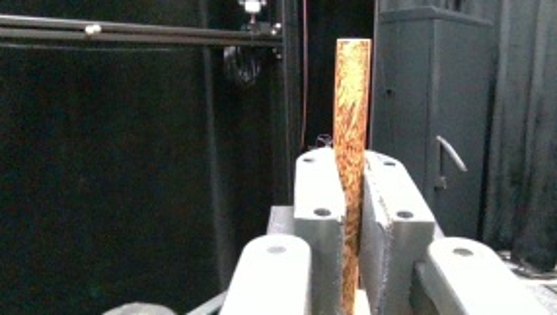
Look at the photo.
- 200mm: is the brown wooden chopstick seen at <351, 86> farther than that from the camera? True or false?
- false
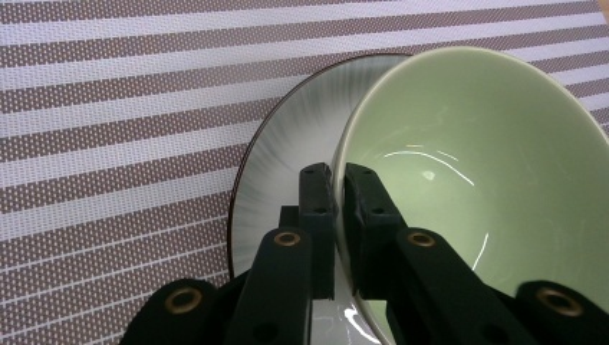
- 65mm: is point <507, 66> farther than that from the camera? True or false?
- true
